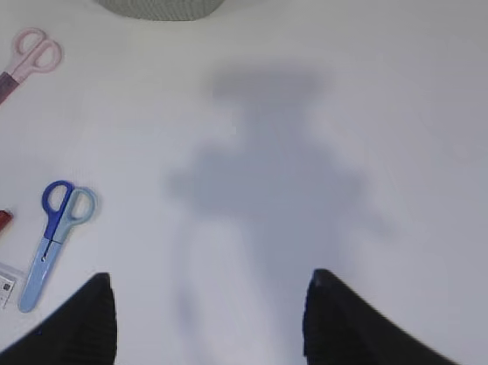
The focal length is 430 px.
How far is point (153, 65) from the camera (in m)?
0.417
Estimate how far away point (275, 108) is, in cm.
39.7
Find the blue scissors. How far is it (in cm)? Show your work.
Pixel: (61, 223)
Endpoints: (19, 300), (76, 187)
Span in pixels = sqrt((76 - 19)^2 + (300 - 187)^2) = 127 px
True span: about 11.3 cm
Distance from the camera = focal length * true span / span in pixels = 430 * 11.3 / 127 = 38.3 cm
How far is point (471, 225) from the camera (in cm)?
36.3
